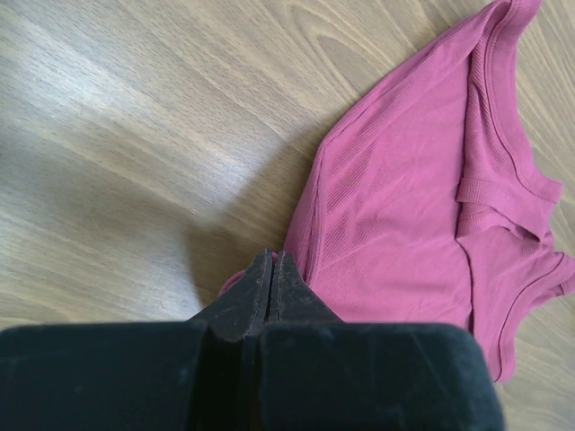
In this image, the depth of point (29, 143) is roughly 0.160 m.
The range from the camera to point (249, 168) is 0.213 m.
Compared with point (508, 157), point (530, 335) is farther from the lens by 0.119 m.
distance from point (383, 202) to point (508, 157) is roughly 0.135 m
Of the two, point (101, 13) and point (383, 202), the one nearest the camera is point (101, 13).
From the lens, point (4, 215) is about 0.161 m away.
